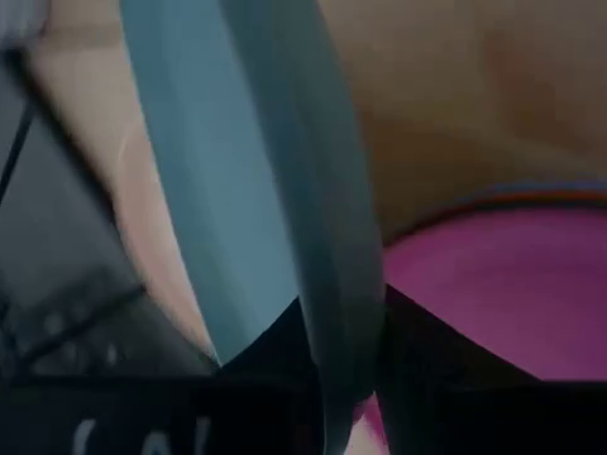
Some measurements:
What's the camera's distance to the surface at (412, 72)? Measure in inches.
~8.5 in
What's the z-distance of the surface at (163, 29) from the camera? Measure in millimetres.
~177 mm
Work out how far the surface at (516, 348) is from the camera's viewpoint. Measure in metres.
~0.166 m
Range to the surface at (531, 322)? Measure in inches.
~6.3 in
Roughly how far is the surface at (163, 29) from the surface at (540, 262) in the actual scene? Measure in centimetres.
~18.0 cm
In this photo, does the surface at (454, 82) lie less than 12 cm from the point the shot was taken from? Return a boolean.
False
